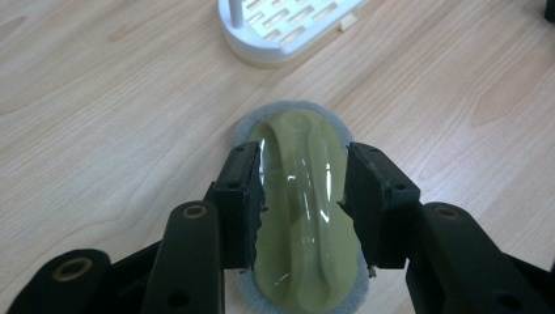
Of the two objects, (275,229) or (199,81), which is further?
(199,81)

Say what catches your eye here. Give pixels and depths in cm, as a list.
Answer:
- olive-green oval scrubber (304, 216): 14.4 cm

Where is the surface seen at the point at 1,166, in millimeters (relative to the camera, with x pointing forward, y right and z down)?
(188, -184, 6)

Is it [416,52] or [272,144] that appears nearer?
[272,144]

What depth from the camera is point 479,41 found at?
0.223m

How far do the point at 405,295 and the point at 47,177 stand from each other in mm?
249

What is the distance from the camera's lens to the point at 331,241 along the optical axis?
14.5 cm

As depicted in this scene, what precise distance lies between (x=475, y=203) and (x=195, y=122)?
0.673 feet

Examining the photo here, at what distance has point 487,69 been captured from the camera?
0.716 feet

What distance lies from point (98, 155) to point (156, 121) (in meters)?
0.044

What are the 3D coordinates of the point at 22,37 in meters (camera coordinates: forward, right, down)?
(0.206, -0.185, -0.087)

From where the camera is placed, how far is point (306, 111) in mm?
162

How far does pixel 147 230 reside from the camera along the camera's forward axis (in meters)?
0.185

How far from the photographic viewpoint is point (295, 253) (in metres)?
0.143

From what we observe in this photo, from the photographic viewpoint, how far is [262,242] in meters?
0.156

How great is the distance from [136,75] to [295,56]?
0.378 ft

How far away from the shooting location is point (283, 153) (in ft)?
0.475

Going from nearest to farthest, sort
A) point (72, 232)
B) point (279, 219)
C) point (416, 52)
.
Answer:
point (279, 219) → point (72, 232) → point (416, 52)
